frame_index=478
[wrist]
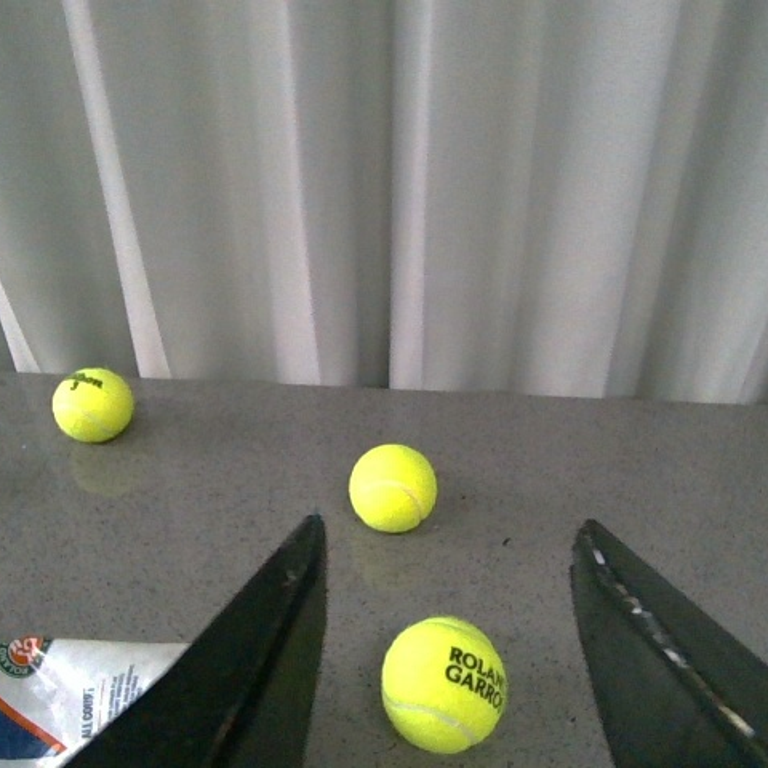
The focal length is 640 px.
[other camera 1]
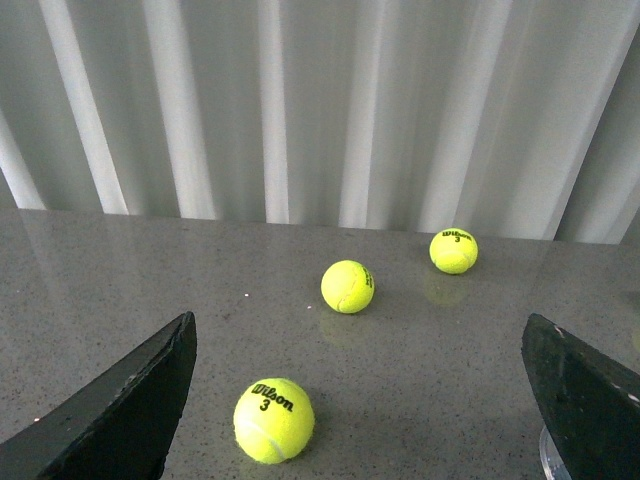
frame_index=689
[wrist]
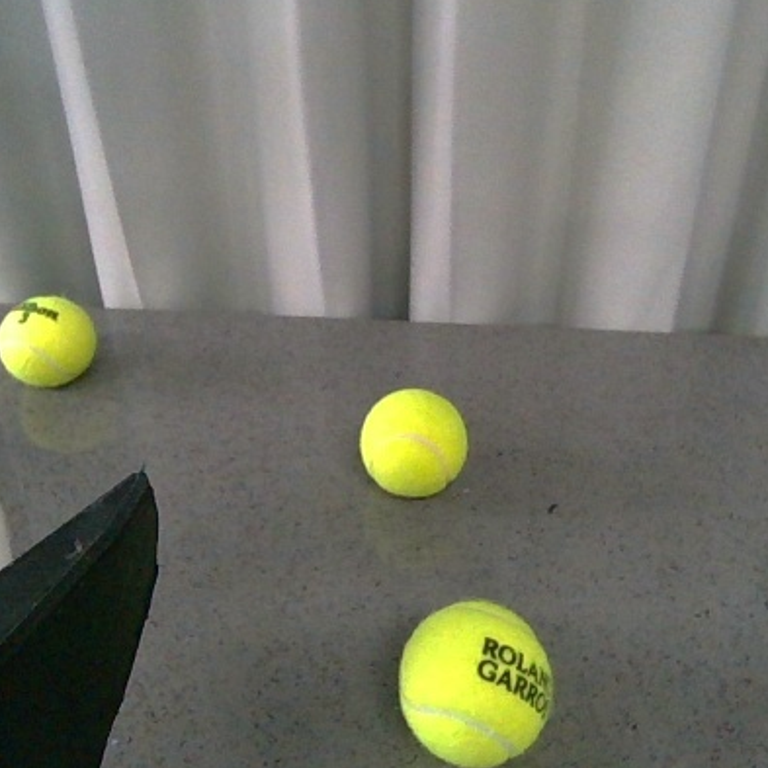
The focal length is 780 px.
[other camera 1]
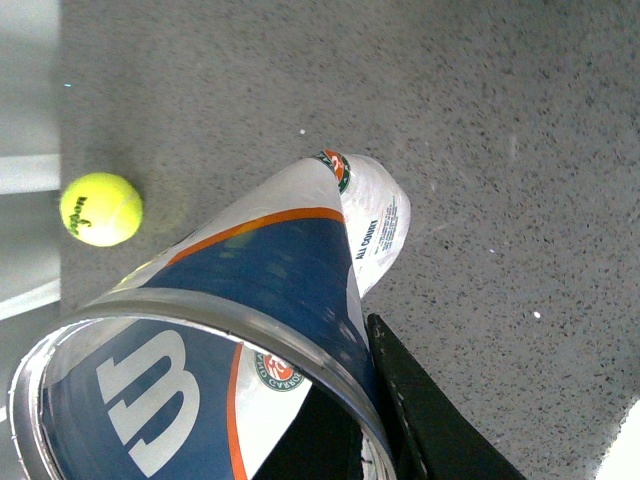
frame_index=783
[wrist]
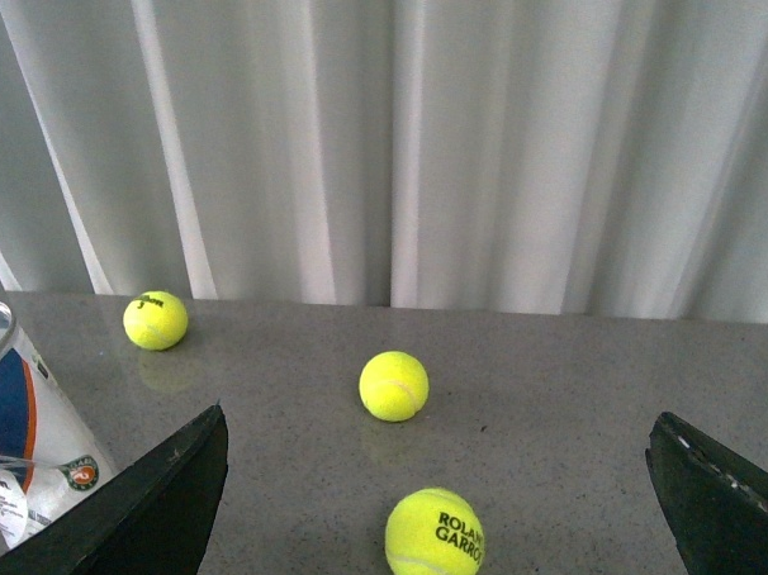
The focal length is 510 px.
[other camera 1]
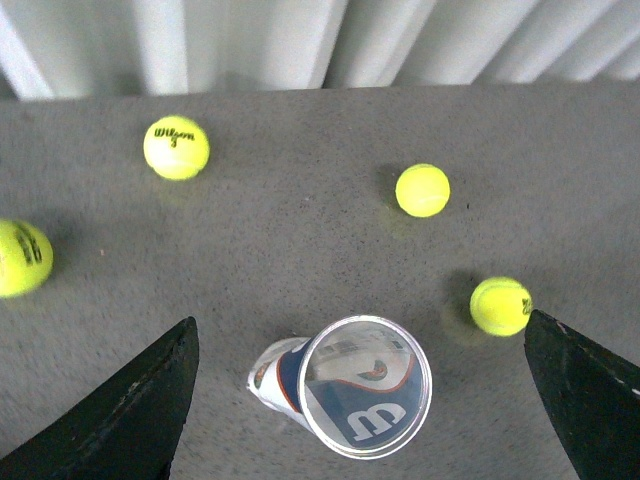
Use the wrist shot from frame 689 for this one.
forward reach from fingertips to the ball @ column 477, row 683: 128mm
